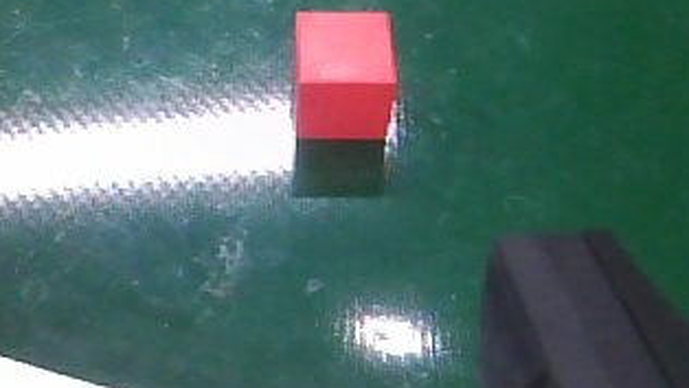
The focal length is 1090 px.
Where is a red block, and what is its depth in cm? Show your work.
Pixel: (345, 60)
Endpoints: (345, 12), (345, 139)
Apparent size = 139 − 12 = 127 px
Real size ≈ 4.7 cm
Depth = focal length × real size / apparent size = 1090 × 4.7 / 127 = 40.3 cm
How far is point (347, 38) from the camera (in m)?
0.393
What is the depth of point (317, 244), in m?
0.371
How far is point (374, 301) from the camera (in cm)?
35.7
